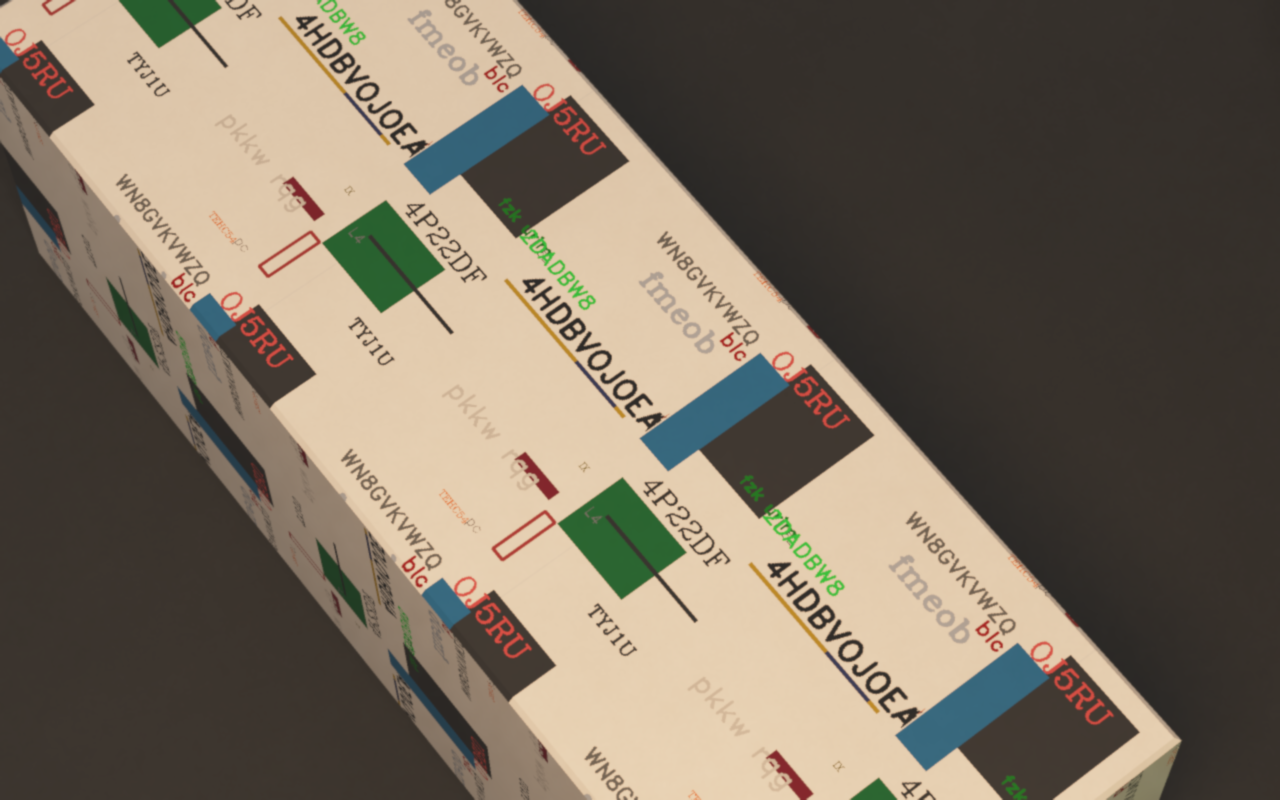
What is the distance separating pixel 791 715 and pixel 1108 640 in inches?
3.96

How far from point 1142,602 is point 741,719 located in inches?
4.38

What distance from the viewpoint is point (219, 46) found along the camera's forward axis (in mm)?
534

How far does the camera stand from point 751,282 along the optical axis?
1.690 feet

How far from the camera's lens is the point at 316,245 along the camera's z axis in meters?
0.519

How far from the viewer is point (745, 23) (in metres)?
0.621

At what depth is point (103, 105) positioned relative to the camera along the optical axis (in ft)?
1.736

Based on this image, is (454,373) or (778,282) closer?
(454,373)

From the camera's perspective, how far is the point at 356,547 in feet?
1.690

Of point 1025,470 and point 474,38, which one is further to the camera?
point 1025,470

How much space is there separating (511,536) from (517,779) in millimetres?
41

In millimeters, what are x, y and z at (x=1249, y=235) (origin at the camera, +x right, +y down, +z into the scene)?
(105, -28, 602)

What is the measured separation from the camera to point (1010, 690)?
487mm

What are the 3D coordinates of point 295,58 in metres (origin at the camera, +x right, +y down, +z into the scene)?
(-0.053, -0.052, 0.533)

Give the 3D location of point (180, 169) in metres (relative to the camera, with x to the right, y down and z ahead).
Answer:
(-0.069, -0.035, 0.524)

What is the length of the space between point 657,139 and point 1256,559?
12.7 centimetres

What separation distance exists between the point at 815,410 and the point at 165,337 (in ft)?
0.354

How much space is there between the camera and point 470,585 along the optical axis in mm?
495

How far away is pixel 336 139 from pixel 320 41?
0.69 inches

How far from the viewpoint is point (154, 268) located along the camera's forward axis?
0.519 metres
